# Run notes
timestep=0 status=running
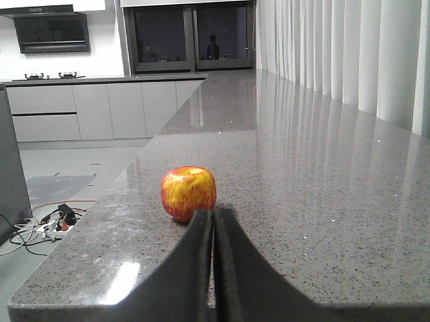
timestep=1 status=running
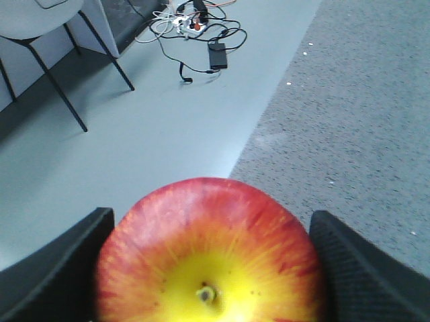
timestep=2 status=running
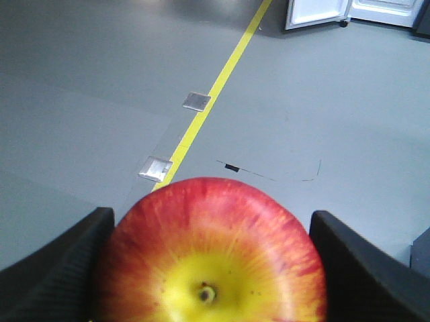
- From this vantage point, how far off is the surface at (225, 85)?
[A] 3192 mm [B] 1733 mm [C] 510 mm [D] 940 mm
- [B]
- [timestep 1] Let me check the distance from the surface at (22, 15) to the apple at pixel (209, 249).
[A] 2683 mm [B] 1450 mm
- [B]
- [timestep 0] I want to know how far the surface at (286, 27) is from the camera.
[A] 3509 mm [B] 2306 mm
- [B]
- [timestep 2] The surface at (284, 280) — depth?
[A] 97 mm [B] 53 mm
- [A]
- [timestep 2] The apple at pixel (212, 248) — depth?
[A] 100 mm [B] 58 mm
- [A]
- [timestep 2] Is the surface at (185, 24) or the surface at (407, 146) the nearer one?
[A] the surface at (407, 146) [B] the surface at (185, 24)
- [A]
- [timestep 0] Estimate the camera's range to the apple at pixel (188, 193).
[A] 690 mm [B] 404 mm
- [B]
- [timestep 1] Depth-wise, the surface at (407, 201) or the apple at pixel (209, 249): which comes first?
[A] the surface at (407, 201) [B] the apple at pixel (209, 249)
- [B]
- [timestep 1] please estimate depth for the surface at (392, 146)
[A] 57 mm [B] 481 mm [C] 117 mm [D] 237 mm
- [B]
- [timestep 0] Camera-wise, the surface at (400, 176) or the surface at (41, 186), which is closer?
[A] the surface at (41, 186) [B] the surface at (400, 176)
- [B]
